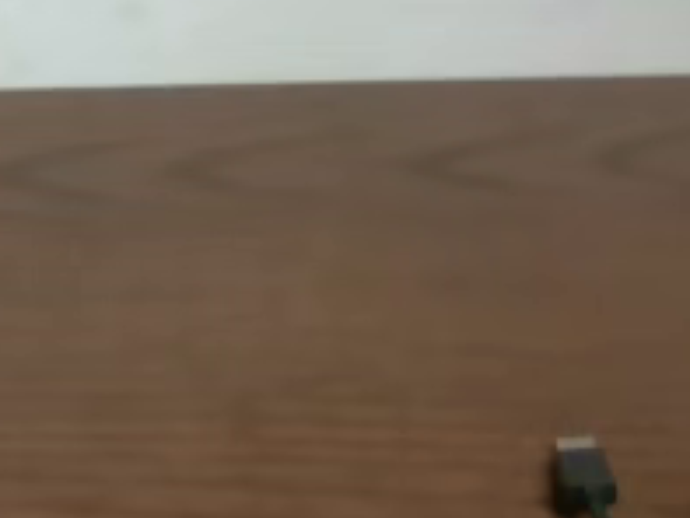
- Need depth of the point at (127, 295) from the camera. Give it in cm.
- 43.8 centimeters
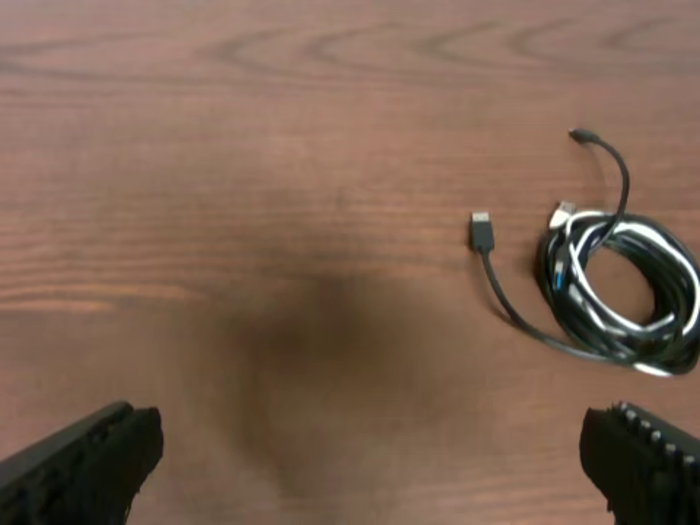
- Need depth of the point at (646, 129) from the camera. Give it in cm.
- 41.4 centimeters
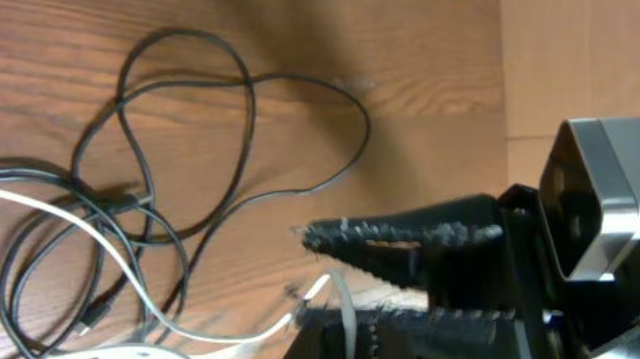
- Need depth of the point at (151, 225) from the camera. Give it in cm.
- 38.1 centimeters
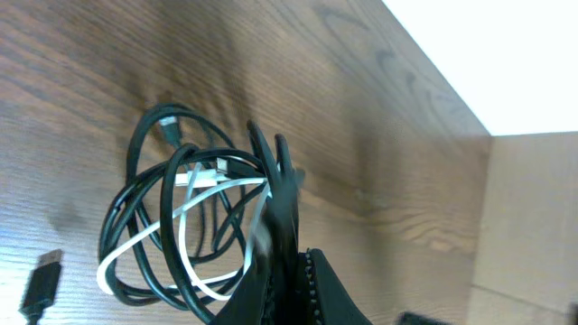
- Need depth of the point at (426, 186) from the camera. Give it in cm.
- 57.3 centimeters
